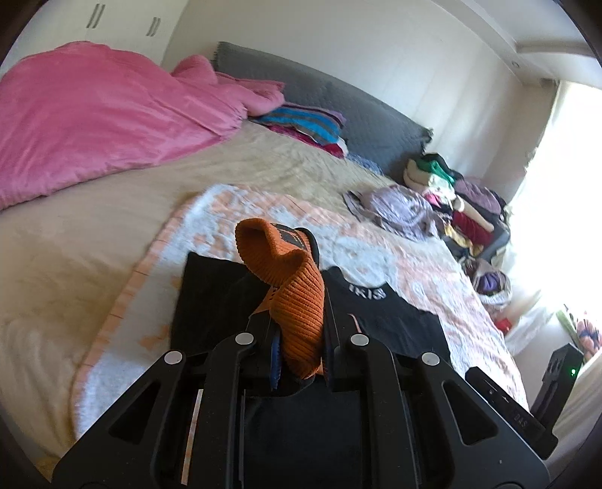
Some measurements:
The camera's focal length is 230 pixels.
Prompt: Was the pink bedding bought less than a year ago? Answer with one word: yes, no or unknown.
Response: Unknown

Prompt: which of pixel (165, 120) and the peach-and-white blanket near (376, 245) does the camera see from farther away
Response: the peach-and-white blanket near (376, 245)

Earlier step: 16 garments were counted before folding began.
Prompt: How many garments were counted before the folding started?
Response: 16 garments were counted before folding began.

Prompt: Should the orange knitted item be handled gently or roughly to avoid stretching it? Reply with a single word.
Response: Gently

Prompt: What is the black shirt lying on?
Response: The black shirt is lying on a patterned blanket spread over the bed.

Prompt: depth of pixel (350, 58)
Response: 164.5 centimeters

